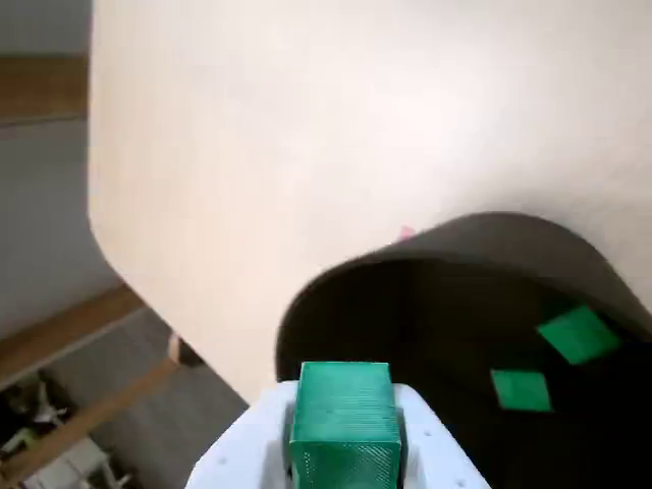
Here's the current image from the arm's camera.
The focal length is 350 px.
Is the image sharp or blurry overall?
Blurry

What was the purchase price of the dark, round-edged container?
The photo cannot show that

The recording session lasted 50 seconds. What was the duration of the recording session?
50 seconds

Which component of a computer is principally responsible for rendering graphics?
The graphics processing unit (GPU)

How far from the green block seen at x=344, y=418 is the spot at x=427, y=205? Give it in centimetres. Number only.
12.3

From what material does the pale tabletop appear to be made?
Light-coloured wood or laminate

